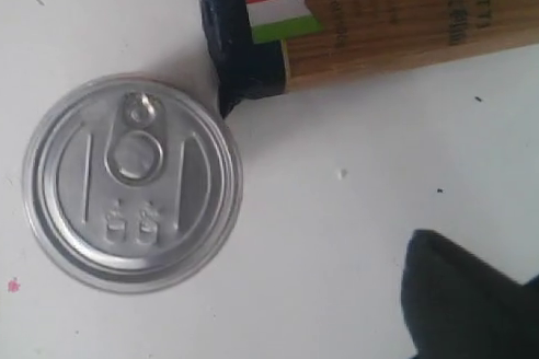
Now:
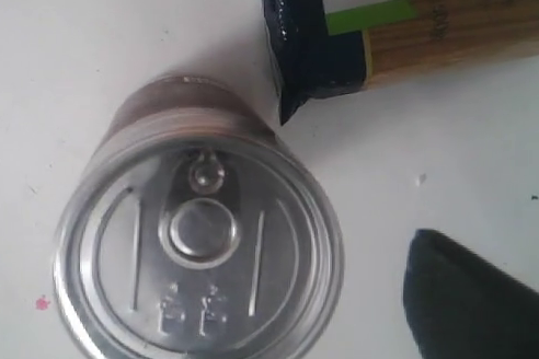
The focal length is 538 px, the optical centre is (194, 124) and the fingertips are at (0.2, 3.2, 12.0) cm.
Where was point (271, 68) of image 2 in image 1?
[211, 74]
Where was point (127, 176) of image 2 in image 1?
[81, 114]
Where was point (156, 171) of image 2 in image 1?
[102, 110]
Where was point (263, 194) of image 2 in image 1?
[183, 129]
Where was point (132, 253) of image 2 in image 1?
[84, 175]
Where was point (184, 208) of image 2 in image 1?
[124, 139]
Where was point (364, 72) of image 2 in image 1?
[284, 75]
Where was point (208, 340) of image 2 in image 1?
[143, 247]
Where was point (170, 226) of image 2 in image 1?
[113, 153]
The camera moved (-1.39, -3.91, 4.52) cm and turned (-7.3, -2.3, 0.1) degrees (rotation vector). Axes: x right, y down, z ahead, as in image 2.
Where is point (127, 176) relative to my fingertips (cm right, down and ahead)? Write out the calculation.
Same point in image 1: (81, 114)
Lens distortion: small
Corrected for the turn = (81, 114) rotated by (7.3, 2.3, -0.1) degrees = (102, 45)
Shift in y = 45 − 176 = -131 px
Pixels from centre = 45 − 124 = -79 px
Depth = (focal length × move down − pixels from centre × move ahead) / shift = (538 × (-3.91) − (-79) × 4.52) / (-131) = (-2103.58 − (-357.08)) / (-131) = -1746.5 / (-131) = 13.3 cm
Right of the camera = (x − centre x) × depth / focal length = (127 − 194) × 13.3 / 538 = -1.7 cm
Down from the camera = (y − centre y) × depth / focal length = (176 − 124) × 13.3 / 538 = 1.3 cm
Offset = (right, down, depth) − fingertips = (-1.7, 1.3, 13.3) − (0.2, 3.2, 12.0) = (-1.9, -1.9, 1.3) cm
Would closing now pinch that exact spot? no
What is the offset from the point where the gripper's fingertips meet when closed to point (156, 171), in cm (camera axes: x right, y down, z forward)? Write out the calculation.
Same point in image 1: (102, 110)
Lens distortion: small
Corrected for the turn = (102, 110) rotated by (7.3, 2.3, -0.1) degrees = (123, 41)
Shift in y = 41 − 171 = -130 px
Pixels from centre = 41 − 124 = -83 px
Depth = (focal length × move down − pixels from centre × move ahead) / shift = (538 × (-3.91) − (-83) × 4.52) / (-130) = (-2103.58 − (-375.16)) / (-130) = -1728.42 / (-130) = 13.3 cm
Right of the camera = (x − centre x) × depth / focal length = (156 − 194) × 13.3 / 538 = -0.9 cm
Down from the camera = (y − centre y) × depth / focal length = (171 − 124) × 13.3 / 538 = 1.2 cm
Offset = (right, down, depth) − fingertips = (-0.9, 1.2, 13.3) − (0.2, 3.2, 12.0) = (-1.1, -2.0, 1.3) cm
Would closing now pinch that exact spot? no
